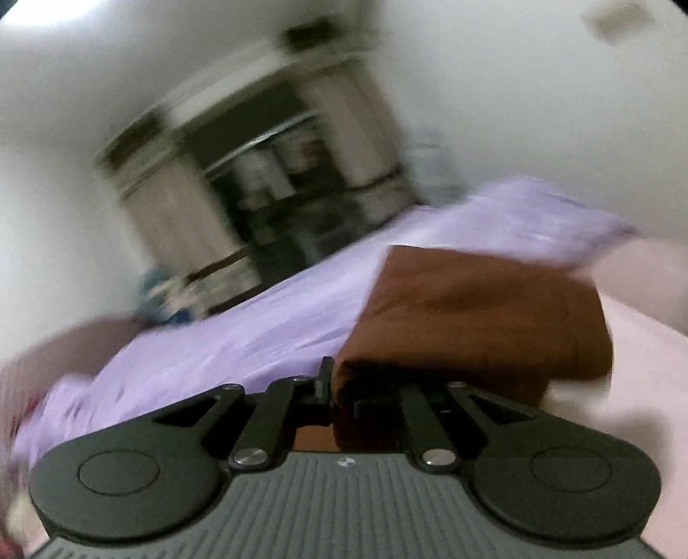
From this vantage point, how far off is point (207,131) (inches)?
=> 97.8 inches
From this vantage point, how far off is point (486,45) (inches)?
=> 38.5 inches
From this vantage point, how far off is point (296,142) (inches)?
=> 110.8 inches
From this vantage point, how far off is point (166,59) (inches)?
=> 66.3 inches
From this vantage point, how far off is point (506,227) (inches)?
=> 23.7 inches
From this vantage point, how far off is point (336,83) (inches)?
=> 88.3 inches
